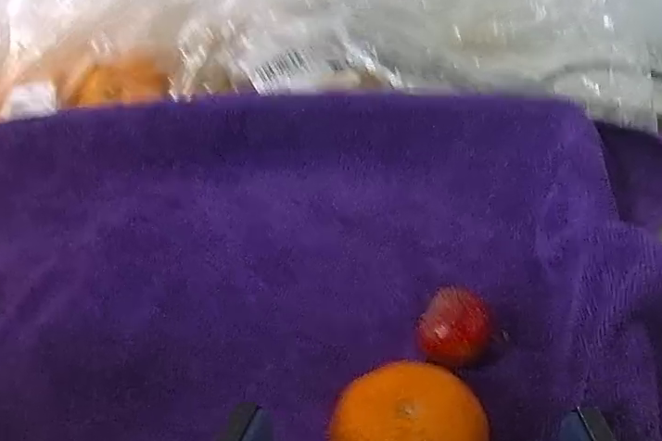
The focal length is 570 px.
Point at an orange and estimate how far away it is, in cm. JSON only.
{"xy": [409, 438], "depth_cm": 12.8}
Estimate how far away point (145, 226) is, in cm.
22.8
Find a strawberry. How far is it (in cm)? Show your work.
Position in the image: (452, 327)
Opposite edges: (423, 313), (488, 346)
Apparent span = √((488 - 423)² + (346 - 313)²) = 73 px
True span ≈ 2.1 cm
Depth = focal length · true span / apparent span = 570 · 2.1 / 73 = 16.4 cm
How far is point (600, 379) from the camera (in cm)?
13.5
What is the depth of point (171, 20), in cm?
30.5
